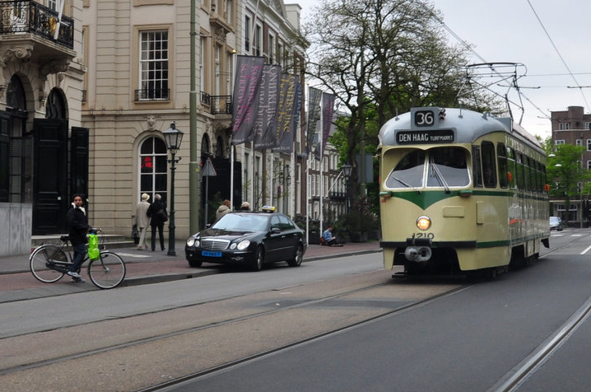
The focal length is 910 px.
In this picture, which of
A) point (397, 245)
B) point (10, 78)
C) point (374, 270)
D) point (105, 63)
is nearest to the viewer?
point (397, 245)

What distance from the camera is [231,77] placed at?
46410 millimetres

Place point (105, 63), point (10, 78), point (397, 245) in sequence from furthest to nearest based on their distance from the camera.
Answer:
point (105, 63) → point (10, 78) → point (397, 245)

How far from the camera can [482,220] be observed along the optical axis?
16567mm

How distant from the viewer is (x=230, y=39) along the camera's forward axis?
4701cm

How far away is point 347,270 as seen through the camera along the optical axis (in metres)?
23.1

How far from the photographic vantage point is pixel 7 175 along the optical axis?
2649 cm

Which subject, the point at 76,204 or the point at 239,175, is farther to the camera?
the point at 239,175

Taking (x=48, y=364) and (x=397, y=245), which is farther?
(x=397, y=245)

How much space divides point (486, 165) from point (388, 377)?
1027cm

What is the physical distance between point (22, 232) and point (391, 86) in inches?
1069

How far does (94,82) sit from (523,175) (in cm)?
2498

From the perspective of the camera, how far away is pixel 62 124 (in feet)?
94.8

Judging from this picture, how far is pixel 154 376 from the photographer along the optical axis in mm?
7514

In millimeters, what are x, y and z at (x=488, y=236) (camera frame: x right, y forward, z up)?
(3584, 16848, -757)

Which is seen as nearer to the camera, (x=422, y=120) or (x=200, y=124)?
(x=422, y=120)

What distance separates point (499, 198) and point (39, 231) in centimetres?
1650

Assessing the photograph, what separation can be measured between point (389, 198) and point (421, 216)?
0.77m

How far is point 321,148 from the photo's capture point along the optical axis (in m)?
39.4

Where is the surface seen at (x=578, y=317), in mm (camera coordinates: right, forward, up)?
(3633, 11664, -1560)

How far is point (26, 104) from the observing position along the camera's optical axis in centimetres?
2818

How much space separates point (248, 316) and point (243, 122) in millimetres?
21685

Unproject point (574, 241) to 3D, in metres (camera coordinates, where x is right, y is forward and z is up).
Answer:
(13.41, 43.73, -2.20)
